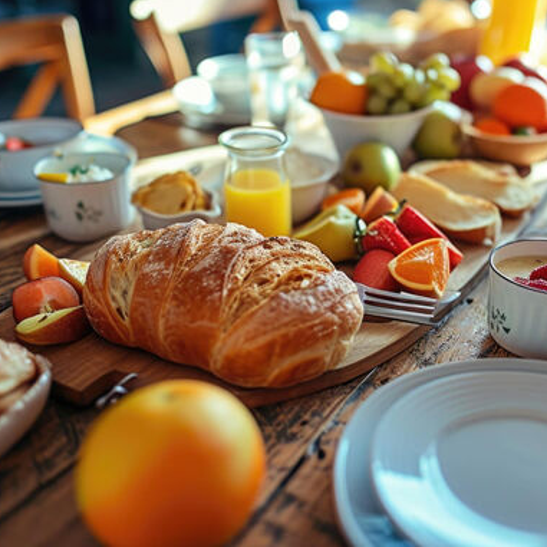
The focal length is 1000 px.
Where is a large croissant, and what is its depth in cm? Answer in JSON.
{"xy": [224, 300], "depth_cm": 70.0}
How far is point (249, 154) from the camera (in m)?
0.849
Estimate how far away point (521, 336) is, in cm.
73.2
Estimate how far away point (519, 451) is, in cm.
64.2
